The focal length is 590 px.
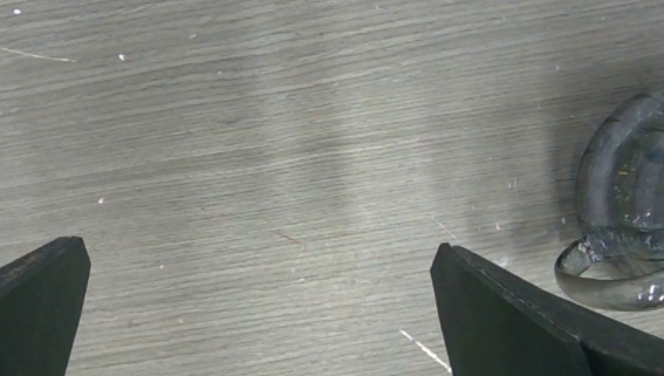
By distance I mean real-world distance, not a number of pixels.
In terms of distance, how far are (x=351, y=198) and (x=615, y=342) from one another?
22.1cm

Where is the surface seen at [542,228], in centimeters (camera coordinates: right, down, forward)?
(10.8, 2.1, 32.1)

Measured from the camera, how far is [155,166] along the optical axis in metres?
0.293

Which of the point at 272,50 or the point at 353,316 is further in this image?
the point at 353,316

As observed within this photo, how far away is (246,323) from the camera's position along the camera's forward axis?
0.307 meters

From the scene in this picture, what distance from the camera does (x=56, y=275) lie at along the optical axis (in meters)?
0.122

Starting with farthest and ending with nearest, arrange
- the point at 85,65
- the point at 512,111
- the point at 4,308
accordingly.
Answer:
the point at 512,111 → the point at 85,65 → the point at 4,308

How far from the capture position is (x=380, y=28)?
299 millimetres

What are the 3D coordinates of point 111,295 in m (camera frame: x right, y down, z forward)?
(-0.115, 0.056, 0.297)

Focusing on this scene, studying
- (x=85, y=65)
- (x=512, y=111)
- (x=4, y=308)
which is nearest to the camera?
(x=4, y=308)

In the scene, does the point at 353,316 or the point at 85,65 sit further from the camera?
the point at 353,316

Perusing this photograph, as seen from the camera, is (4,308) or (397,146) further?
(397,146)

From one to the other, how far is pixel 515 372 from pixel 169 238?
0.736ft

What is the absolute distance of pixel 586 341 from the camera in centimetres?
8.8

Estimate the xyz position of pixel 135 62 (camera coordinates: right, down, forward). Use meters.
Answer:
(-0.098, -0.063, 0.286)

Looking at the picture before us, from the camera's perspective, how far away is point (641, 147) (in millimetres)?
282

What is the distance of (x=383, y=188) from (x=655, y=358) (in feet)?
0.750

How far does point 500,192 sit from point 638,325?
0.107 m

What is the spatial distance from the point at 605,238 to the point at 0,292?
0.265m

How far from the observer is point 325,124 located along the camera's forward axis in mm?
301

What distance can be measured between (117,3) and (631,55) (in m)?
0.260

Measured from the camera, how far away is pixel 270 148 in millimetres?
299

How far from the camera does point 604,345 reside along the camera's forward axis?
86 millimetres
